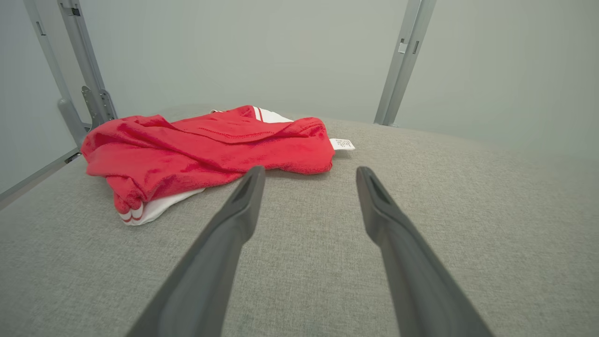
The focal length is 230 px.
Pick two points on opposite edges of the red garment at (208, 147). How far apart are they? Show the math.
Physical size ≈ 28.0 cm
Endpoints: (87, 173), (323, 124)
Apparent size = √((323 - 87)² + (173 - 124)²) = 241 px
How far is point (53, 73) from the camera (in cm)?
64.1
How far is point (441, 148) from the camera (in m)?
0.38
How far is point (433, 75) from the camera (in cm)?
68.4
